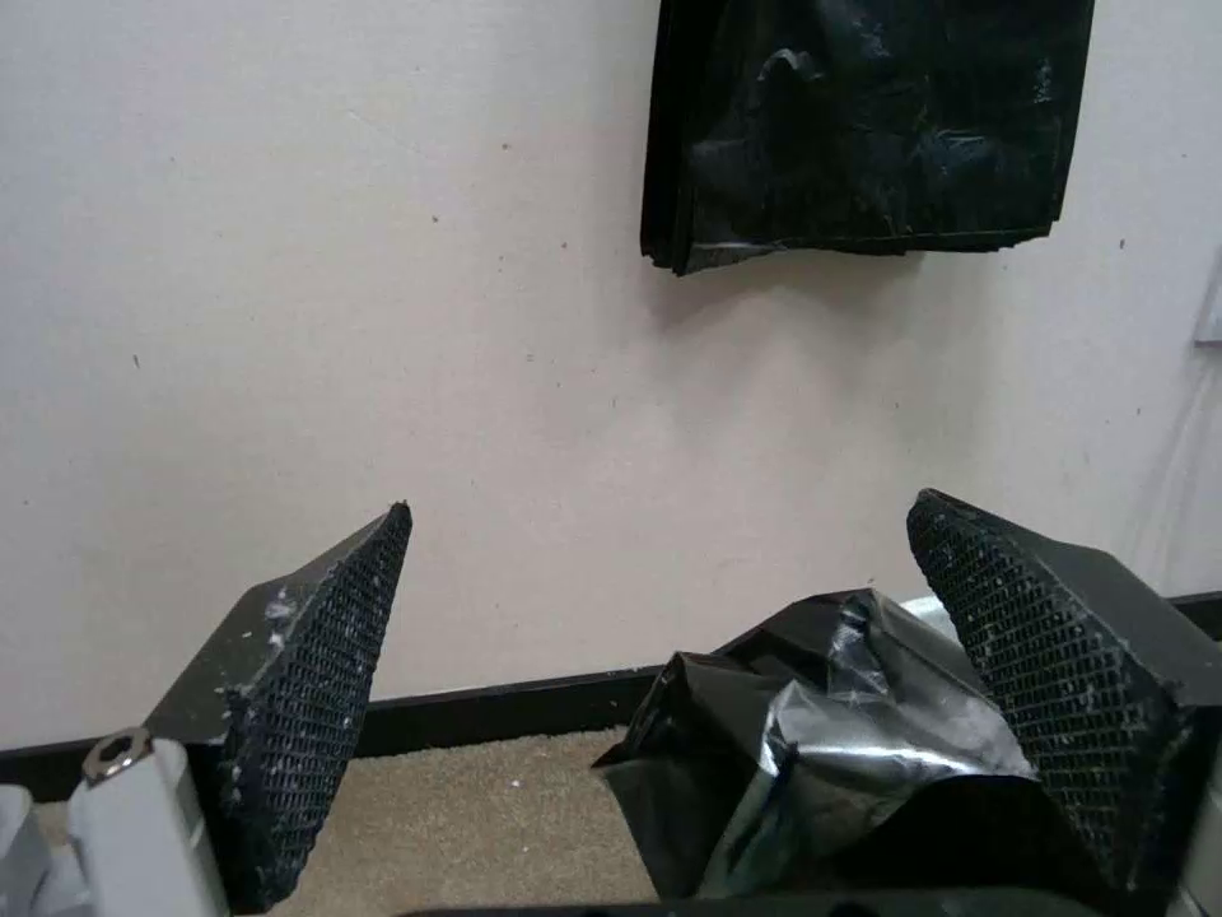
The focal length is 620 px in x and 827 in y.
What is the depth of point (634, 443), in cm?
60.8
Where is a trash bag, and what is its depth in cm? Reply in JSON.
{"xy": [847, 125], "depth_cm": 46.4}
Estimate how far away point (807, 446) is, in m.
0.63
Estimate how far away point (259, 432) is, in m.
0.56
